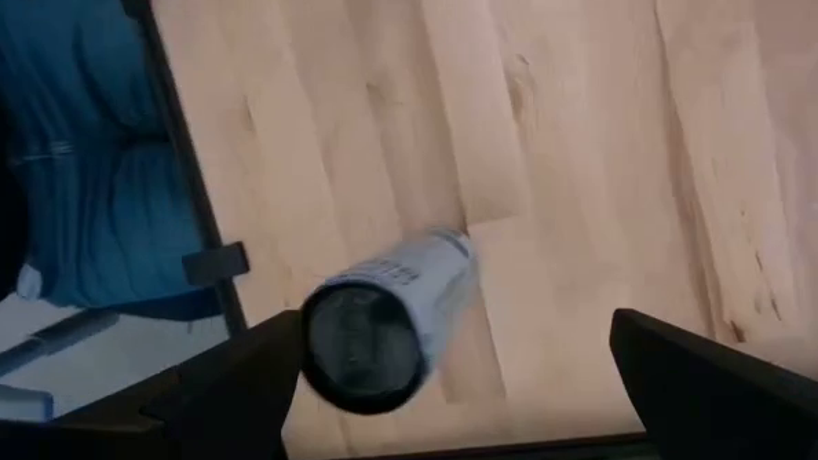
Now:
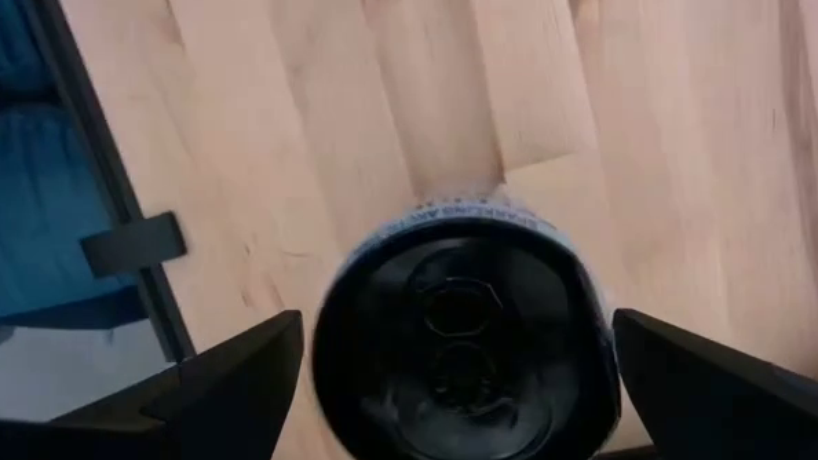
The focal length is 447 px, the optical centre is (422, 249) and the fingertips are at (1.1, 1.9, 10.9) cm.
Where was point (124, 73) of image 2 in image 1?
[216, 145]
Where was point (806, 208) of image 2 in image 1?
[692, 263]
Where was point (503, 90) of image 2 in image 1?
[467, 169]
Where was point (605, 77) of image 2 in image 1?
[539, 163]
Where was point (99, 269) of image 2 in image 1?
[192, 278]
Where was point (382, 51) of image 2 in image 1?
[384, 140]
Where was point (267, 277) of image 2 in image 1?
[302, 291]
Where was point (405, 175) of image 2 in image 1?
[398, 226]
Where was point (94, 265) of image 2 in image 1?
[188, 275]
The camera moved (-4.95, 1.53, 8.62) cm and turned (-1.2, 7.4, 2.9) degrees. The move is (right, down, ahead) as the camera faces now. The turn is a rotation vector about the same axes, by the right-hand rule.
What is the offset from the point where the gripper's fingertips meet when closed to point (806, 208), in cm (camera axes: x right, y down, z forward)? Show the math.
Same point in image 1: (692, 263)
Lens distortion: small
Without the rotation = (692, 263) rotated by (1.2, -7.4, -2.9) degrees = (619, 242)
Parallax in x = 619 − 806 = -187 px
Pixels from centre = 619 − 422 = 197 px
Depth = (focal length × move right − pixels from centre × move ahead) / parallax = (447 × (-4.95) − 197 × 8.62) / (-187) = (-2212.65 − 1698.14) / (-187) = -3910.79 / (-187) = 20.9 cm
Right of the camera ≈ 18.2 cm
Down from the camera ≈ -1.9 cm
Offset = (right, down, depth) − fingertips = (18.2, -1.9, 20.9) − (1.1, 1.9, 10.9) = (17.1, -3.8, 10.0) cm
Is that point where the fingertips would close? no
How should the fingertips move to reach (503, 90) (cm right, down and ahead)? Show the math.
Same point in image 1: (467, 169)
Lens distortion: small
Without the rotation = (467, 169) rotated by (1.2, -7.4, -2.9) degrees = (405, 159)
Parallax in x = 405 − 503 = -98 px
Pixels from centre = 405 − 422 = -17 px
Depth = (focal length × move right − pixels from centre × move ahead) / parallax = (447 × (-4.95) − (-17) × 8.62) / (-98) = (-2212.65 − (-146.54)) / (-98) = -2066.11 / (-98) = 21.1 cm
Right of the camera = (x − centre x) × depth / focal length = (503 − 422) × 21.1 / 447 = 3.8 cm
Down from the camera = (y − centre y) × depth / focal length = (90 − 249) × 21.1 / 447 = -7.5 cm
Offset = (right, down, depth) − fingertips = (3.8, -7.5, 21.1) − (1.1, 1.9, 10.9) = (2.7, -9.4, 10.2) cm
Is that point where the fingertips would close? no
